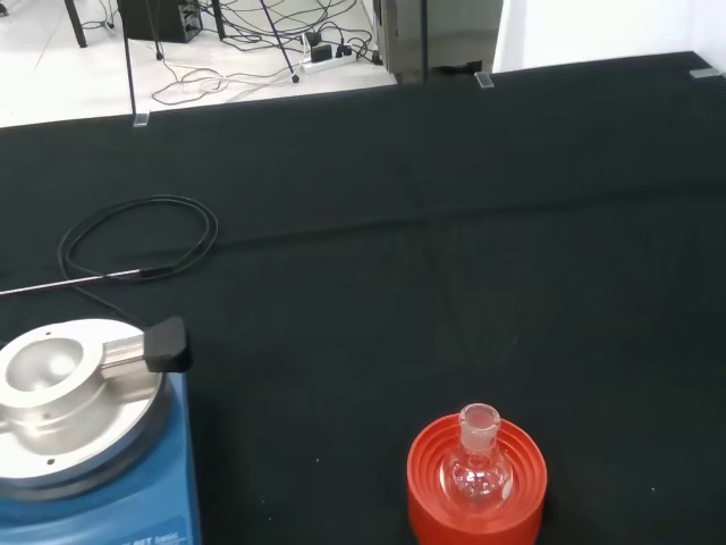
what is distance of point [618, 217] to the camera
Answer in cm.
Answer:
about 76.0 cm
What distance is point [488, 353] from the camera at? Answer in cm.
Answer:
about 61.8 cm
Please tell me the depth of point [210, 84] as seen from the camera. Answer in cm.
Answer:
about 265.0 cm
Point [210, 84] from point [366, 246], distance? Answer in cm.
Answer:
about 211.4 cm
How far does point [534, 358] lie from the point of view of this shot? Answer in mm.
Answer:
about 612 mm
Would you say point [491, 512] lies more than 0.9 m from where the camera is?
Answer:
no
